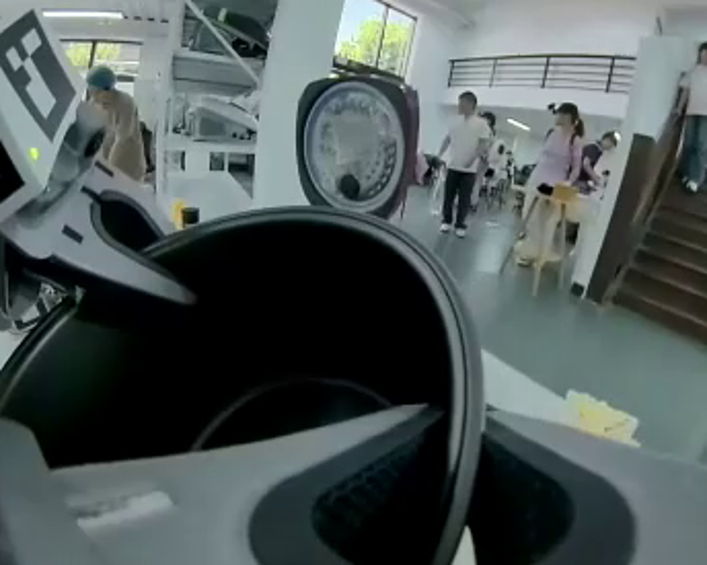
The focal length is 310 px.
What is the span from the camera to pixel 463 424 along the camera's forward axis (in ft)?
0.308

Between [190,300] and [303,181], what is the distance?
1.528 ft

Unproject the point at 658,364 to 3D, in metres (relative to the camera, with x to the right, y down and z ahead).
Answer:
(1.673, 0.543, 1.189)

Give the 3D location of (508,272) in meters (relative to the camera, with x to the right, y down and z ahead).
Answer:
(1.292, -0.069, 2.378)

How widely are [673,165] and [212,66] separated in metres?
4.332

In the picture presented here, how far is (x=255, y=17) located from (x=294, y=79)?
0.509 meters

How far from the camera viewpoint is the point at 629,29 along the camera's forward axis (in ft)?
9.355

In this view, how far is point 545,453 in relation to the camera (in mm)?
65

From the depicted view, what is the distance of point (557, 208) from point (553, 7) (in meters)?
5.585

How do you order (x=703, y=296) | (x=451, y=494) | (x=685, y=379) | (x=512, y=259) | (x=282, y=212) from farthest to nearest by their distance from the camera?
(x=512, y=259), (x=703, y=296), (x=685, y=379), (x=282, y=212), (x=451, y=494)

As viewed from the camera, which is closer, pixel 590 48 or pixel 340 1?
pixel 340 1

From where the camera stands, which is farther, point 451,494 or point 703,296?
point 703,296

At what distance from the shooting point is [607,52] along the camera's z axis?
3.328 meters

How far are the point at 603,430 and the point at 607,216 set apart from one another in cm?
204.9

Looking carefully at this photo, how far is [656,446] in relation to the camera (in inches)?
31.69

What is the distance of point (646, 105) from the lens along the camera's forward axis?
1.299 m

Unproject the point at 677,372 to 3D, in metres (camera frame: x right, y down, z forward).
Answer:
(1.734, 0.589, 1.096)

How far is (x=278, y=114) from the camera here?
1294 millimetres

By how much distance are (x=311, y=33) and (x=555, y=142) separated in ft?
6.795

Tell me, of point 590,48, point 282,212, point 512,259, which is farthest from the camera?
point 590,48

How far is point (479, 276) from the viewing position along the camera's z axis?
7.653 feet

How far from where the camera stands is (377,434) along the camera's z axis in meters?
0.087

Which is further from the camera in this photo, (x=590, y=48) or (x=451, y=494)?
(x=590, y=48)
